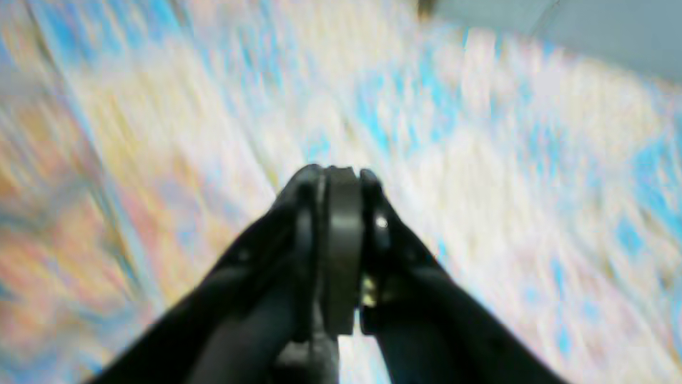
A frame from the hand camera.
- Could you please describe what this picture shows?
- A dark gripper points into the view from the bottom, in front of a blurred, pale surface with blue, orange and yellow patches and a grey area at the top right.
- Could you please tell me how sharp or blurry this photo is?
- Very blurry and out of focus
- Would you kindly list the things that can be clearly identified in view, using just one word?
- Gripper
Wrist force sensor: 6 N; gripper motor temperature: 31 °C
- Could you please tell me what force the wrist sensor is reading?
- The wrist force sensor is reading 6 N.
- Looking at this photo, what's the depth of the point @ 517,136? Reply in plain English.
- Close to 337 millimeters.
